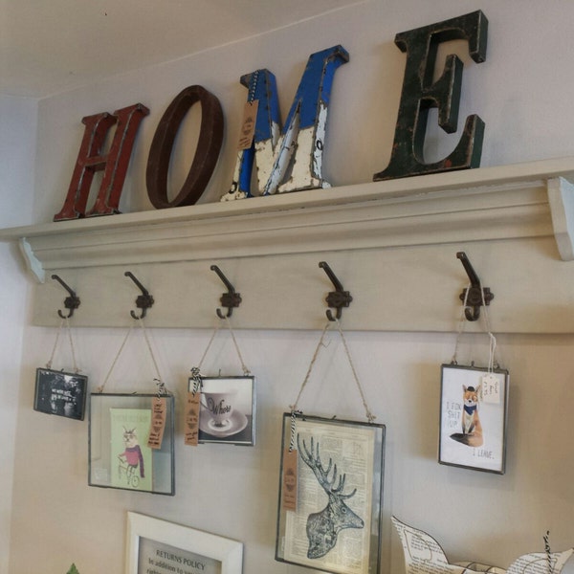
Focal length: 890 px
Question: Which would be longer on a tape measure, the hanging string seen at 361,392 or the distressed metal letter seen at 436,97? Answer in JSON.
Answer: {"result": "distressed metal letter"}

Question: What's the end-to-end length of the letter m seen at 295,136? I need it in metres. Answer in JSON.
Answer: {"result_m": 0.32}

Question: need distance the hanging string seen at 361,392 to the distressed metal letter seen at 436,97
I need it in metres. Answer in JSON.
Answer: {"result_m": 0.55}

Question: More than 0.099 metres wide: is that true of the teacup photograph seen at 227,410? Answer in JSON.
Answer: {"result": true}

Question: Depth estimate for the hanging string seen at 361,392, please. I need it in metres. Answer in JSON.
Answer: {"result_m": 1.65}

Question: Depth reading at the letter m seen at 295,136? I need it in metres. Answer in JSON.
Answer: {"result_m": 1.74}

